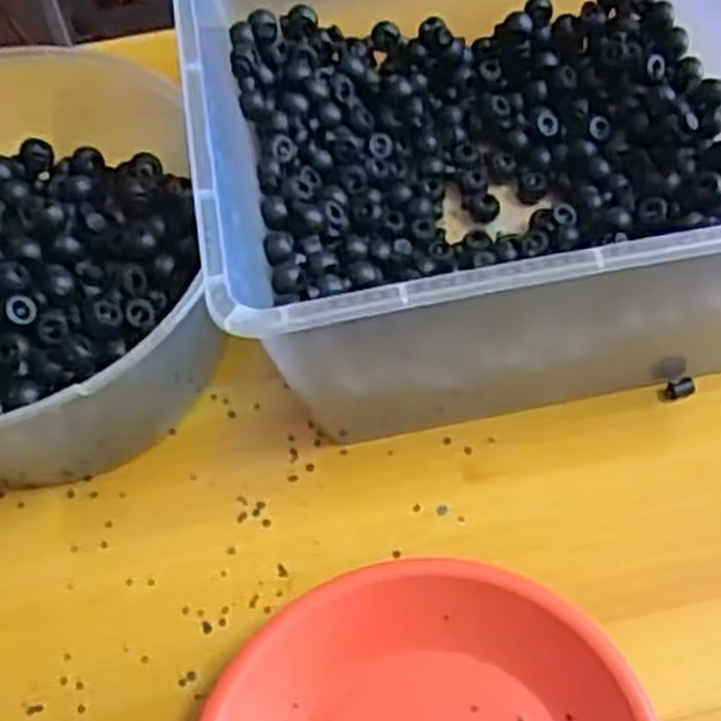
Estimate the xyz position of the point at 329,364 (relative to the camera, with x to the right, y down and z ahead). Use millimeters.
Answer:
(-13, 2, 424)

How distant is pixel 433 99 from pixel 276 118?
0.110 metres

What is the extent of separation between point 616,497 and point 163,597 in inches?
8.98

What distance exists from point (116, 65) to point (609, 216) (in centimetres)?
29.2

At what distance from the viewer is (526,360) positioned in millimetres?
448

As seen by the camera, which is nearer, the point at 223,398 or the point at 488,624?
the point at 488,624

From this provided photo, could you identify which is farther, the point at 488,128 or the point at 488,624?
the point at 488,128

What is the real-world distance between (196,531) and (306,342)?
0.404ft

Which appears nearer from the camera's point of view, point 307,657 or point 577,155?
point 307,657

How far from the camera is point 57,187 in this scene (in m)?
0.528

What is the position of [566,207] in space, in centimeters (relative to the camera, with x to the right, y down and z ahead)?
(11.6, -8.5, 52.2)

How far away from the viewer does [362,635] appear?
41.1 cm

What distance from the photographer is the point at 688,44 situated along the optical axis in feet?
1.792

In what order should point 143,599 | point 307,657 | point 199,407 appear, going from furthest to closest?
point 199,407 → point 143,599 → point 307,657

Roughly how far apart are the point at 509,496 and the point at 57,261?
256mm

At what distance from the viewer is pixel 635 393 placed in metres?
0.481

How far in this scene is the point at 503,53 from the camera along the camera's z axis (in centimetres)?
58.0

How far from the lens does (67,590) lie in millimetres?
456

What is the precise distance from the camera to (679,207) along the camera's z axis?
478mm

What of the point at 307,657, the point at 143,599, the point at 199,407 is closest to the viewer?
the point at 307,657

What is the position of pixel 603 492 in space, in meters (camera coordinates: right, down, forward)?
(0.123, 0.067, 0.456)

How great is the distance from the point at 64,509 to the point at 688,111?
15.32 inches

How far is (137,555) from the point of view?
46.2 cm
